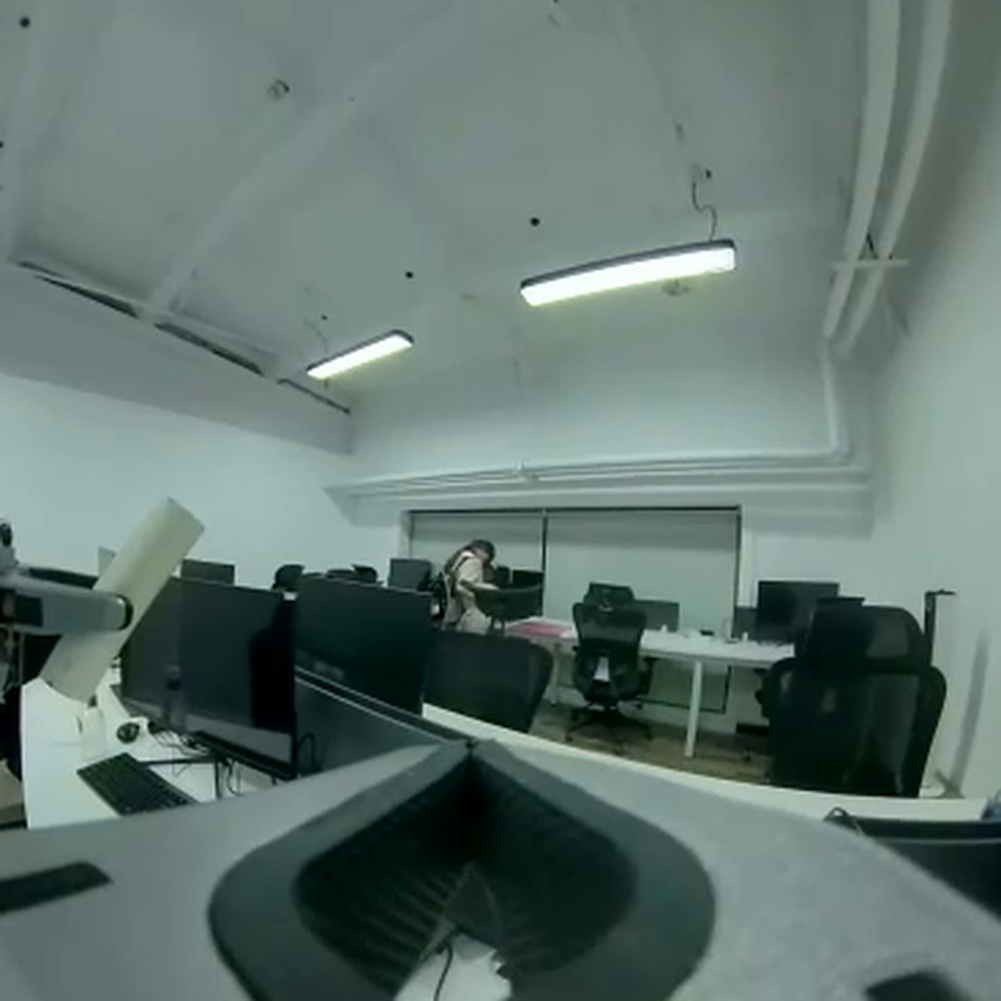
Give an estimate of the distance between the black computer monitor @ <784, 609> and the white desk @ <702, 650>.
72.4 centimeters

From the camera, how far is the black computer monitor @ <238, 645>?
75.4 centimeters

